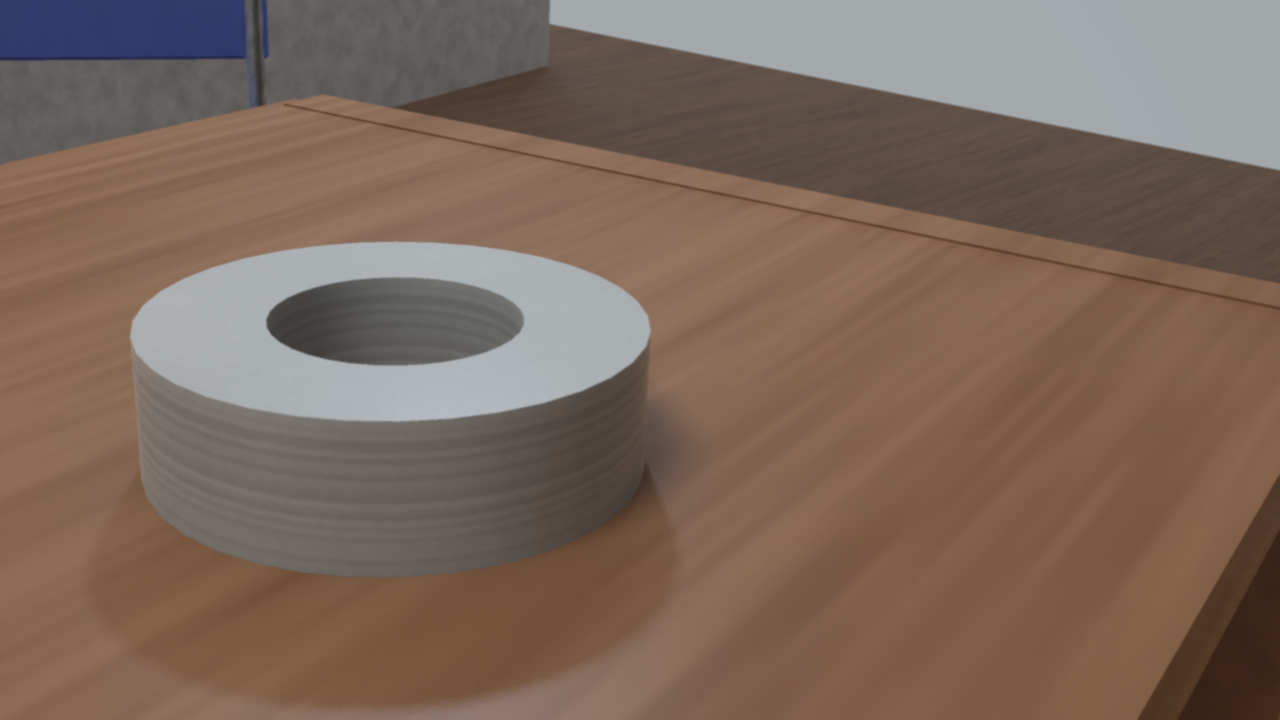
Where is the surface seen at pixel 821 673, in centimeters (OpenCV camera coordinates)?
(1.9, 3.2, 16.1)

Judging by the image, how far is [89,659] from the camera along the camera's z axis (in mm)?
157

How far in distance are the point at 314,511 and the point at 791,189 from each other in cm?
18.3

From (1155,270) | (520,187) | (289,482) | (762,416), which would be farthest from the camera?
(520,187)

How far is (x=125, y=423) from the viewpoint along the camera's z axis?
0.210 m

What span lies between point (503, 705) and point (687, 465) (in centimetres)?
5.9

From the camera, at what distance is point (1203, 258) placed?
143.14 inches

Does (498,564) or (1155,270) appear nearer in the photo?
(498,564)

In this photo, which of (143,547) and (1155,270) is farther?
(1155,270)

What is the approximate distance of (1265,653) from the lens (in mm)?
295

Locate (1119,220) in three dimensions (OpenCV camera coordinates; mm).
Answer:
(1193, -347, 3905)

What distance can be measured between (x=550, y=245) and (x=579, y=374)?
111 mm

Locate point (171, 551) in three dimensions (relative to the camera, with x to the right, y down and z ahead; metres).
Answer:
(-0.053, 0.022, 0.178)

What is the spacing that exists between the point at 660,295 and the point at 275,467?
10.8cm

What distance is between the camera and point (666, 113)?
4.798 m

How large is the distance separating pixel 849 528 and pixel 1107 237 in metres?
3.747

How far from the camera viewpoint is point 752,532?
189 millimetres

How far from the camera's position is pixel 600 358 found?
0.615 ft

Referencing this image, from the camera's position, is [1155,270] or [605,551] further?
[1155,270]

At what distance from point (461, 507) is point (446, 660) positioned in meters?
0.020

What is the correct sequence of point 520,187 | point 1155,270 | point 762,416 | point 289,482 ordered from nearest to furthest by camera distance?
point 289,482
point 762,416
point 1155,270
point 520,187

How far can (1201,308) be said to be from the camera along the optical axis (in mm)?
274

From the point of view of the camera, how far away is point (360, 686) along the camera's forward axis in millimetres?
155
